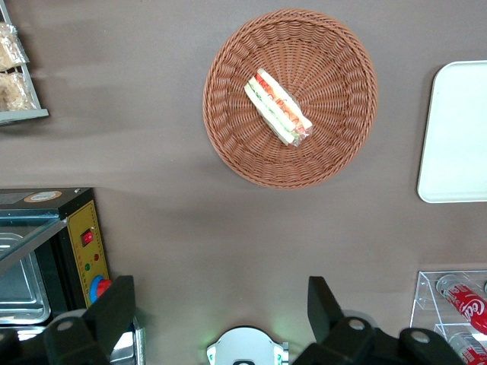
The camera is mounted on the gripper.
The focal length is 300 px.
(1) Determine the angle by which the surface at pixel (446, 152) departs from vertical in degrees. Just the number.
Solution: 90
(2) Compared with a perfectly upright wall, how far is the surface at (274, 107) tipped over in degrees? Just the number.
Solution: 44
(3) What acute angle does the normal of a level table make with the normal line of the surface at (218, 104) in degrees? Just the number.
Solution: 59
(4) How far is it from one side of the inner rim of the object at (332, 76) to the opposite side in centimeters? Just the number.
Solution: 27
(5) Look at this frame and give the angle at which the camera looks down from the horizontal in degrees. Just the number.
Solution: 72
